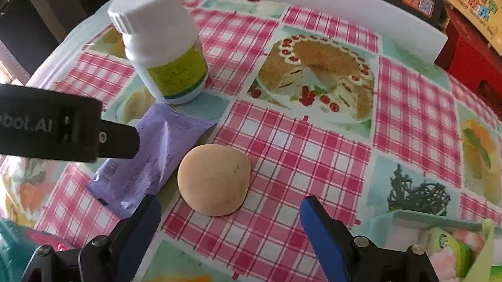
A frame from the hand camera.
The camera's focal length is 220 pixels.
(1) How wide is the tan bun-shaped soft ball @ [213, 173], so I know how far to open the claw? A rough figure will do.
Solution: In reality, the tan bun-shaped soft ball @ [213, 173] is 48 millimeters wide.
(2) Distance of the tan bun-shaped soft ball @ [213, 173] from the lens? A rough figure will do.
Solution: From where the picture was taken, the tan bun-shaped soft ball @ [213, 173] is about 139 millimeters away.
